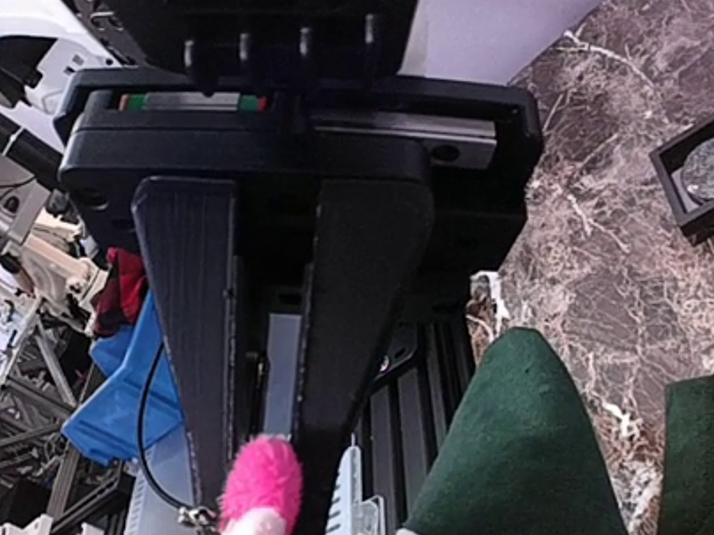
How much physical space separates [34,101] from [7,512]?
3236 millimetres

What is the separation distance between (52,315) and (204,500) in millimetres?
3761

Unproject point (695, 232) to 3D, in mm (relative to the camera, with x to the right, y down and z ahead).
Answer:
(190, -20, 304)

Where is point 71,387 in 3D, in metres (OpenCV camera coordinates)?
(-1.731, 0.731, 3.351)

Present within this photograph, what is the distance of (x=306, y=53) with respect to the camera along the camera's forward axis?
69mm

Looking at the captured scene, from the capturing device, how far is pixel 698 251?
0.308 metres

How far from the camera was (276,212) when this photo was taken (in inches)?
4.56

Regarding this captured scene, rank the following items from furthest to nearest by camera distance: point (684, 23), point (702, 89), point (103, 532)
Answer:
point (103, 532), point (684, 23), point (702, 89)

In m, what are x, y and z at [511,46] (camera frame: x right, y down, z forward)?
(0.157, -0.221, 0.569)

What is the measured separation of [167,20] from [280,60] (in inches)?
0.60

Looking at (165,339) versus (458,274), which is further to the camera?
(458,274)

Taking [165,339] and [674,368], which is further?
[674,368]

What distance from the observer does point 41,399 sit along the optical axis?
314.0 cm

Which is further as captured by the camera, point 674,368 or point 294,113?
point 674,368

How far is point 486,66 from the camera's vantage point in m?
0.584

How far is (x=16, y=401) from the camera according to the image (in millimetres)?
3074

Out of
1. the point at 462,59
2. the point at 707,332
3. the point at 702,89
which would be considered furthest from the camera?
the point at 462,59

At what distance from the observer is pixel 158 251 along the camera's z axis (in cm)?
10.2

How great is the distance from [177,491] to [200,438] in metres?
0.592

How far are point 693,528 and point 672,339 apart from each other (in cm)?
10.5

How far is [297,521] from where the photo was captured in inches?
3.85

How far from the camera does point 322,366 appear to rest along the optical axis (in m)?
0.101

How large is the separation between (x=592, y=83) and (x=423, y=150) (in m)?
0.418
